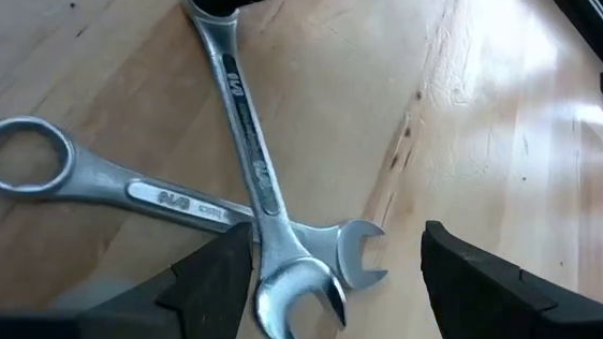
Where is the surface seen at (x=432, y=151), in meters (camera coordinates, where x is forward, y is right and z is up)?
(0.186, 0.071, 0.009)

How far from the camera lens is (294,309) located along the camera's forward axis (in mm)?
124

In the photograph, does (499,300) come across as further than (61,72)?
No

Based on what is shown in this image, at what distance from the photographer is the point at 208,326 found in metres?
0.07

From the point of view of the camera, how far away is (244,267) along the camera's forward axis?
9.4 cm

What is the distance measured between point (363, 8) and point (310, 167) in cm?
10.0

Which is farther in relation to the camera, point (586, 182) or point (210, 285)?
point (586, 182)

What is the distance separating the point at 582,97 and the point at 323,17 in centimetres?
28.7

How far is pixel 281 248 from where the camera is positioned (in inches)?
4.98

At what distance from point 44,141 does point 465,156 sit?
197 millimetres

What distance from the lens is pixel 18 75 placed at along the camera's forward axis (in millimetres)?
101

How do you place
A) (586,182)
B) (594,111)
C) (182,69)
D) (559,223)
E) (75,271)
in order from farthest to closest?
(594,111)
(586,182)
(559,223)
(182,69)
(75,271)

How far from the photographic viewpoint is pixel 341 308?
0.14 m

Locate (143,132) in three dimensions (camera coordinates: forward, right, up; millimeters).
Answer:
(114, -52, 12)

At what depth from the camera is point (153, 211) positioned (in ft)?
0.35

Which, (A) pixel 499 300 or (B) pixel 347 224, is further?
(B) pixel 347 224

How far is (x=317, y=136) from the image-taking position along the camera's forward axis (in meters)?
0.15

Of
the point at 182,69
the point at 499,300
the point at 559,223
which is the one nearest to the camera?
the point at 499,300

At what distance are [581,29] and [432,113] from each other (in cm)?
28.3

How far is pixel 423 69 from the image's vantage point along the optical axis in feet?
0.66

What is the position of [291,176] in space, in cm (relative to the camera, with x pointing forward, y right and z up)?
(13.8, -0.4, -0.3)

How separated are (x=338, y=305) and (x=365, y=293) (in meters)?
0.01

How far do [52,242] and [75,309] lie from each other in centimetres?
1.9
